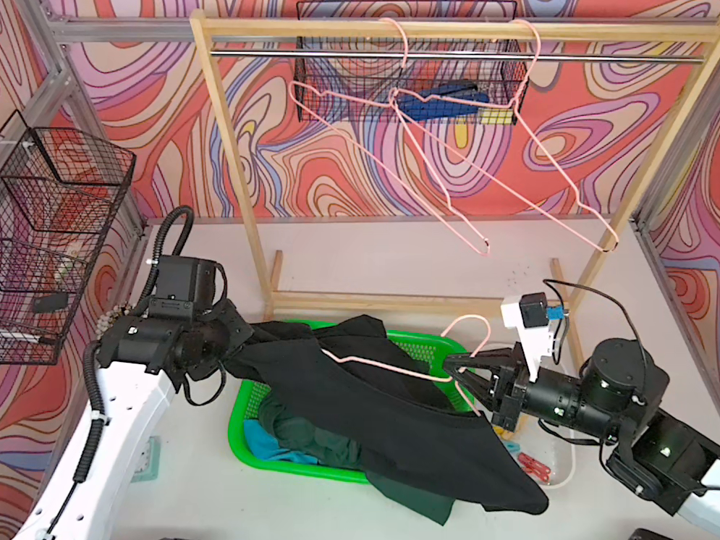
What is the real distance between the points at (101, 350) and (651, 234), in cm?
121.1
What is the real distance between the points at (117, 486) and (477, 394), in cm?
38.8
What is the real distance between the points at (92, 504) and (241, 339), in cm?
29.7
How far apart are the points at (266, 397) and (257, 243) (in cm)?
26.3
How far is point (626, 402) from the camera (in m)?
0.519
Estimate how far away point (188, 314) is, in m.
0.576
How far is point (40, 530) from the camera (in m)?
0.403
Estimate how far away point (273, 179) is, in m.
1.184
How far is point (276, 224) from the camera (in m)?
1.265
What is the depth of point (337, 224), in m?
1.264
